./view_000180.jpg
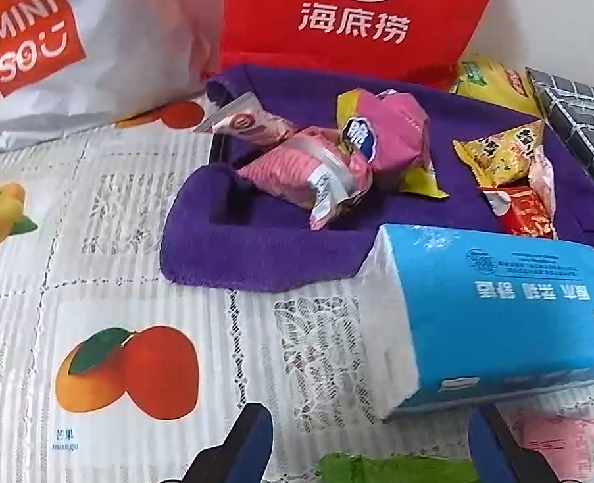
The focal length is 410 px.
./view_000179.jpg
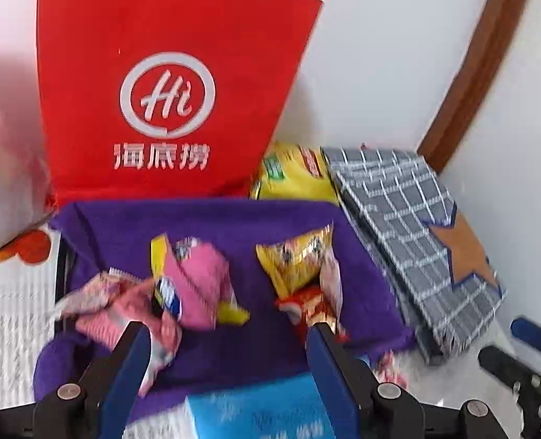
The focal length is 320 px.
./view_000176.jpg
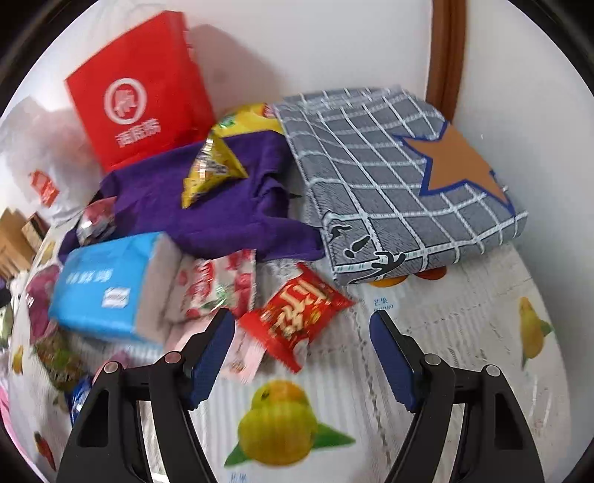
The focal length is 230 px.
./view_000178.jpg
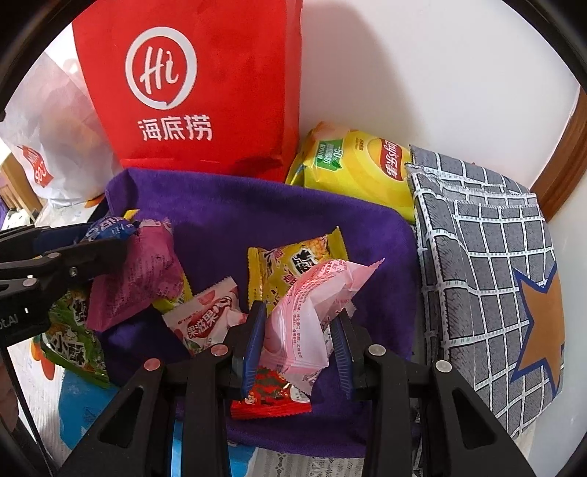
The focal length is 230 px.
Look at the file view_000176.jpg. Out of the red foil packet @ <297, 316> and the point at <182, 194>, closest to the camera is the red foil packet @ <297, 316>.
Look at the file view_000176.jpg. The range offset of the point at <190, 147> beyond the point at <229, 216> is 7 centimetres.
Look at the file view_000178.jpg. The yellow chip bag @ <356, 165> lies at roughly 22 centimetres from the camera.
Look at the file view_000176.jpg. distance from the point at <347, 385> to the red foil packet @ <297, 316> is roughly 6 centimetres
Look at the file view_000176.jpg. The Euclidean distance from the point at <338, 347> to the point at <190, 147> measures 34 centimetres.
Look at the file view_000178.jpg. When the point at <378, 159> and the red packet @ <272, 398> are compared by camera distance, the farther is the point at <378, 159>.
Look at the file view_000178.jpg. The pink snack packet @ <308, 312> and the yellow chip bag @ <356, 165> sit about 18 centimetres from each other.
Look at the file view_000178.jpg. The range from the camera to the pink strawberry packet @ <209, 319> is 14 centimetres.
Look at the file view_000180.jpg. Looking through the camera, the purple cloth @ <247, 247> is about 21 centimetres away.
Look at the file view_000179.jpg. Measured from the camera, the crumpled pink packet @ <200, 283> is 23 centimetres away.
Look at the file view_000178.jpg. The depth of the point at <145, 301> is 13 centimetres.
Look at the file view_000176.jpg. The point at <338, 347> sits 15 centimetres from the camera.
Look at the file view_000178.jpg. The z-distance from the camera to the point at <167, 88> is 13 centimetres.
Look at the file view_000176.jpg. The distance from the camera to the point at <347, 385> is 13 centimetres.
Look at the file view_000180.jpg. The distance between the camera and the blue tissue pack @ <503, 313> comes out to 17 centimetres.
